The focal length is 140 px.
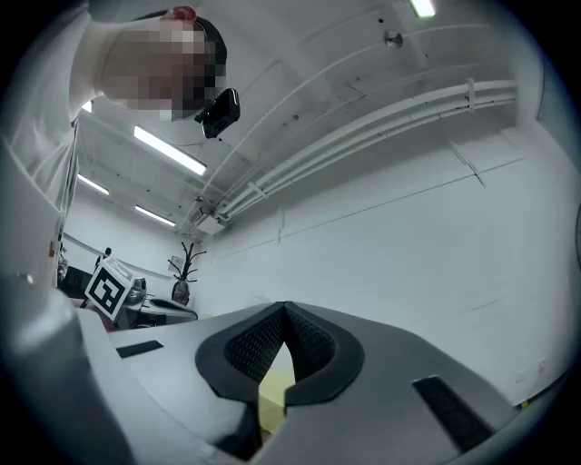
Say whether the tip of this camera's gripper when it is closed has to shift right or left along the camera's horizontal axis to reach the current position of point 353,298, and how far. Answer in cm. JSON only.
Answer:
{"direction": "right", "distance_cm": 55.7}

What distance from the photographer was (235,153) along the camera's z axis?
220.1 centimetres

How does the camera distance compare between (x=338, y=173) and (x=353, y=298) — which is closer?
(x=353, y=298)

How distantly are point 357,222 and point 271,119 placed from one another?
1.978 metres

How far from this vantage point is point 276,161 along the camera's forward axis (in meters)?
2.312

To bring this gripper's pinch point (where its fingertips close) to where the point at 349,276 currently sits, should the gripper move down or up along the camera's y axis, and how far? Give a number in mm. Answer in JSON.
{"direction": "down", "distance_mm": 351}

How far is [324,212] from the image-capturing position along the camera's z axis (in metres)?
1.643

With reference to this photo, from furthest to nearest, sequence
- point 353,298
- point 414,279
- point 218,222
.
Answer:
point 218,222, point 353,298, point 414,279

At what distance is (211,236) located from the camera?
13.476ft

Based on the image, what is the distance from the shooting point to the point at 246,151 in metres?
2.195

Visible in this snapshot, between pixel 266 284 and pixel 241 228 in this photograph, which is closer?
pixel 266 284

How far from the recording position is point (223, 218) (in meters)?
2.636

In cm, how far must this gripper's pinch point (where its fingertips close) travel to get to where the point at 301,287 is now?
144.3

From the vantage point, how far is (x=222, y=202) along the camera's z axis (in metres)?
2.542

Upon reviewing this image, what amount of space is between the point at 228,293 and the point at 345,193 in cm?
251.6

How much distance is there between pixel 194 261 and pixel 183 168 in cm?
337.5

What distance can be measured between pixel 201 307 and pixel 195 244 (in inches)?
94.38

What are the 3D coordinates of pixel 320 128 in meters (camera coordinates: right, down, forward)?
(0.467, -1.630, 1.827)

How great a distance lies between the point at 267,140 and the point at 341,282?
2380mm

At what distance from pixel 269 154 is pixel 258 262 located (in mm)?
1771

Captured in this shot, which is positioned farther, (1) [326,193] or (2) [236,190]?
(2) [236,190]

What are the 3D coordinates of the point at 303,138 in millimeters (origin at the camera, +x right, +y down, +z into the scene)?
(219, -1529, 1974)

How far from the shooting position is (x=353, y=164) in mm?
1639

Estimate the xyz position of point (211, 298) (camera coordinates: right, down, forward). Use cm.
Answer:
(-177.1, 147.8, 265.8)

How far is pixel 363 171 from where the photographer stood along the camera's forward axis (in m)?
1.497

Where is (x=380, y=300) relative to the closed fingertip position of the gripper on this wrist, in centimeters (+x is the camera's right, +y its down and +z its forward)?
(73.5, 49.1, 81.4)

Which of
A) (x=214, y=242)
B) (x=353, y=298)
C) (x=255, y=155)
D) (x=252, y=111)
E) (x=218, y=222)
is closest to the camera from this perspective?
(x=353, y=298)
